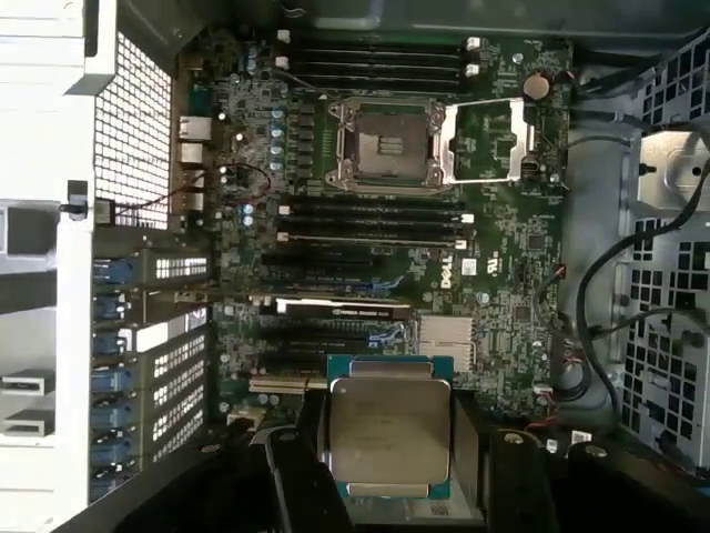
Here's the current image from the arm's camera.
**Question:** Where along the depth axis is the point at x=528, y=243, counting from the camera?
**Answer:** Looks like 14.1 inches.

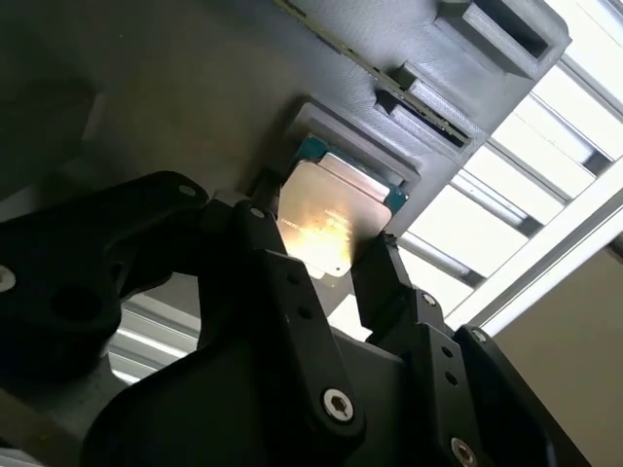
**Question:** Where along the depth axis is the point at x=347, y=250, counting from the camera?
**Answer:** Looks like 6.0 inches.

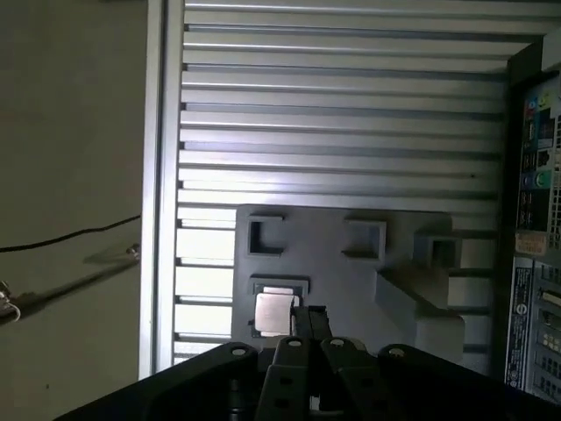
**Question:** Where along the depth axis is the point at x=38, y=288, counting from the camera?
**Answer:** Looks like 47.5 inches.

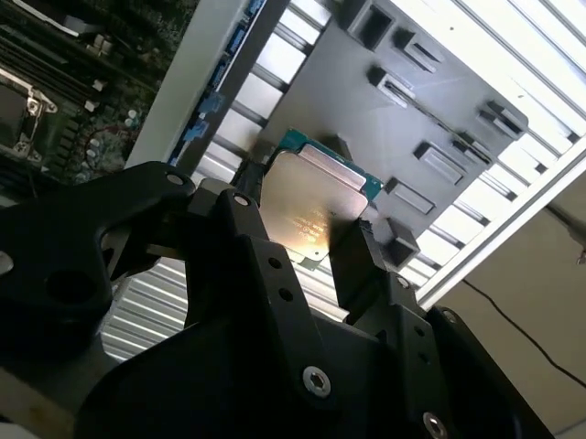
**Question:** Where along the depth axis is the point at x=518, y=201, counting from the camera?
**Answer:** Looks like 16.1 inches.

